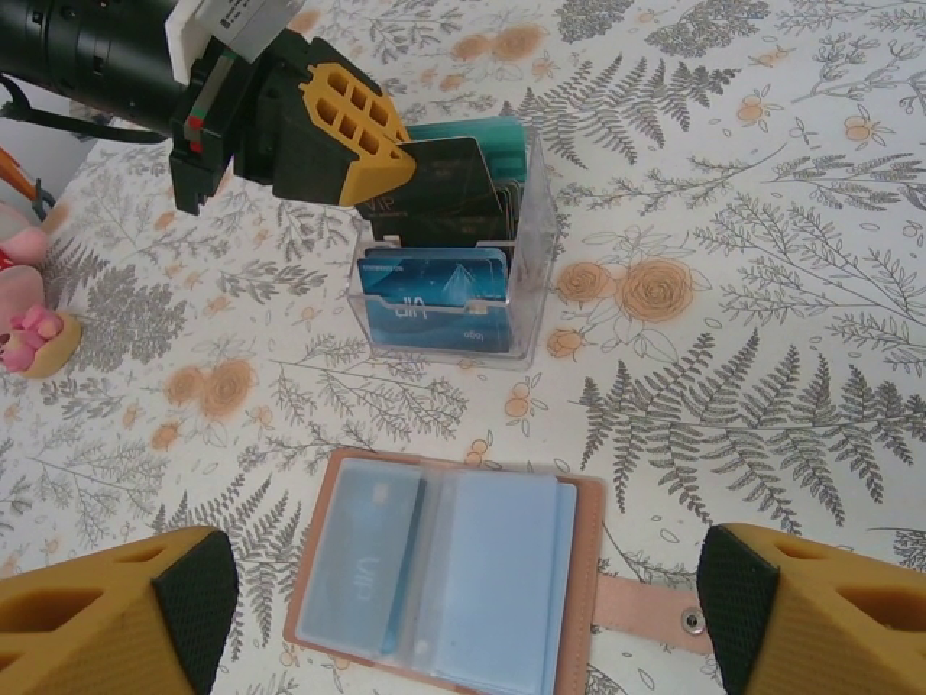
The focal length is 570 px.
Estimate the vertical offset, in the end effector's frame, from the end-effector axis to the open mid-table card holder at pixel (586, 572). Down by 13.7 cm.
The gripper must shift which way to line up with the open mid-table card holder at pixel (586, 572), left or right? Right.
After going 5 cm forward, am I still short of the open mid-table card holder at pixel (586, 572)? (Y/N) Y.
